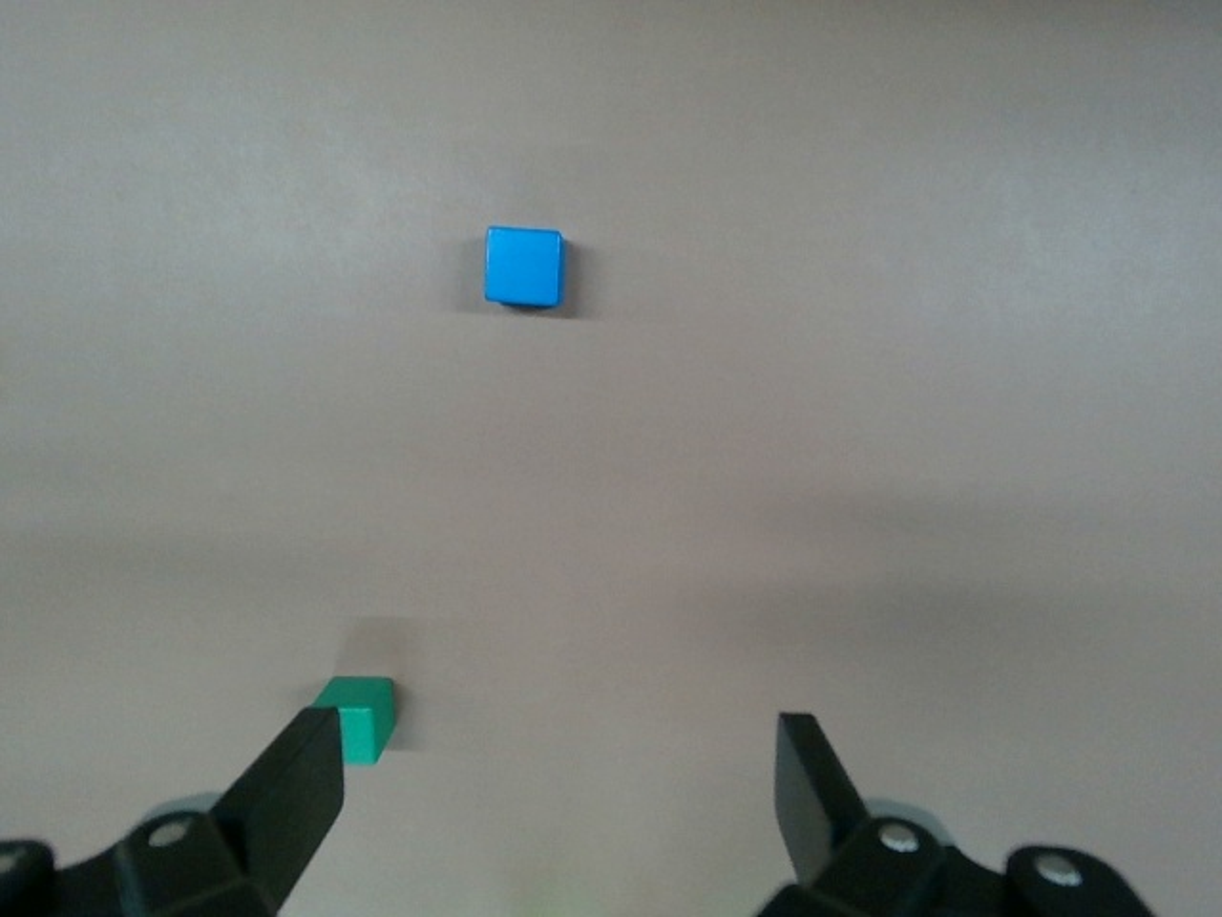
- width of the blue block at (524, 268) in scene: 5.2 cm.
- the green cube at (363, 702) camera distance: 56.7 cm.
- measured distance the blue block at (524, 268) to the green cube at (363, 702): 34.9 cm.
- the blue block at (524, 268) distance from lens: 49.2 cm.
